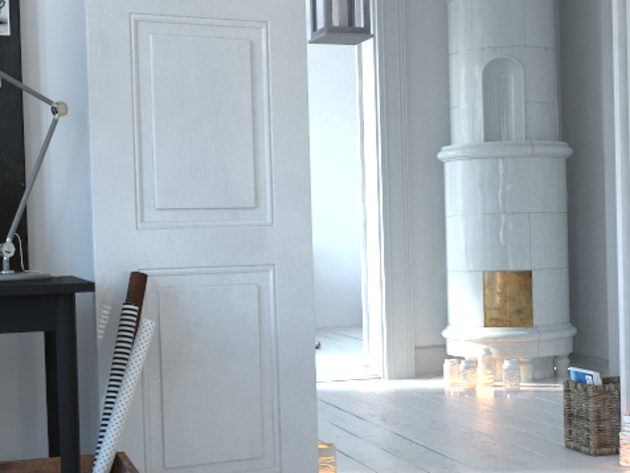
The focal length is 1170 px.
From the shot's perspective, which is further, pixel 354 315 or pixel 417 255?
pixel 354 315

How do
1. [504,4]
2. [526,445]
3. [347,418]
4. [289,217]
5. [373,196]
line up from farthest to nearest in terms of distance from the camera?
[373,196] → [504,4] → [347,418] → [526,445] → [289,217]

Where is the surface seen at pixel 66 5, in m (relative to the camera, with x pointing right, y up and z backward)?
(-0.71, 0.66, -3.43)

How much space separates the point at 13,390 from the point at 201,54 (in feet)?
3.61

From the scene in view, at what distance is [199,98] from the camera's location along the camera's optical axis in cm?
341

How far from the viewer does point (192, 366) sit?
3.39m

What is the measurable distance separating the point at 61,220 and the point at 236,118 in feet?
1.92

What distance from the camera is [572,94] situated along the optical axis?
709cm

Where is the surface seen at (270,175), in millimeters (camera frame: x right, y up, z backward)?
(-131, 180, -3499)

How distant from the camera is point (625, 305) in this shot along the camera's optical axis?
13.9 feet

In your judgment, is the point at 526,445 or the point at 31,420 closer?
the point at 31,420

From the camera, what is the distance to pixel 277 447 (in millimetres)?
3497

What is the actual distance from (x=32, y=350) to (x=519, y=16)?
400cm

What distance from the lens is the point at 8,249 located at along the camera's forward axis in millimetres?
3094

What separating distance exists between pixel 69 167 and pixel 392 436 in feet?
6.82

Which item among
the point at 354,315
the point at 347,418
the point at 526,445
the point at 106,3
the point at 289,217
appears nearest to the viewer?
the point at 106,3

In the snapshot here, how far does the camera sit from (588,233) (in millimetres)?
6940

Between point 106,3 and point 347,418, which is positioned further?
point 347,418

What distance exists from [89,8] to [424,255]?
3.98 m

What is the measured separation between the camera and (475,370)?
6213 millimetres

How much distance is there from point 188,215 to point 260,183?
242 millimetres

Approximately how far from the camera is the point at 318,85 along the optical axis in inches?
431

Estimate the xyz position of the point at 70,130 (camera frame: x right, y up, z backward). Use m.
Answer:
(-0.70, 0.31, -3.43)
